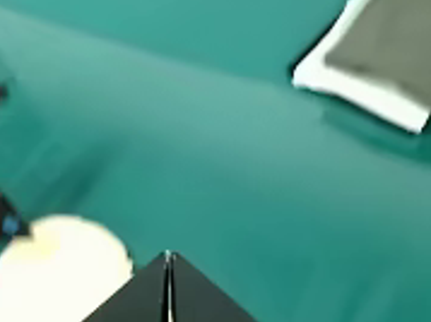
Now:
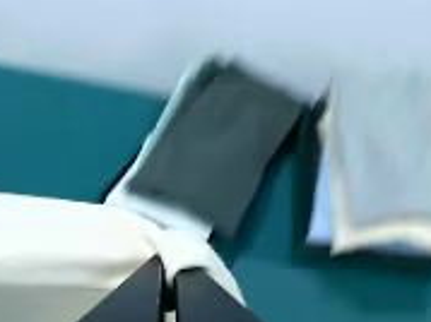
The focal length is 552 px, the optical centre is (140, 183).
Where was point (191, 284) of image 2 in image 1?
on the gripper
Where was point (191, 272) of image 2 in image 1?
on the gripper
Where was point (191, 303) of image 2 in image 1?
on the gripper
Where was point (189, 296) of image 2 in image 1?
on the gripper
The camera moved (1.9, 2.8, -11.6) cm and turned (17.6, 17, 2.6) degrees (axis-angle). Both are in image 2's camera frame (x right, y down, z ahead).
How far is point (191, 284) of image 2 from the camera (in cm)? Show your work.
In image 1: it moves with the camera, so can't triangulate
Depth by eye ≈ 14.0 cm
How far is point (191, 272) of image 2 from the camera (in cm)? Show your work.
In image 1: it moves with the camera, so can't triangulate
Depth by eye ≈ 14.8 cm
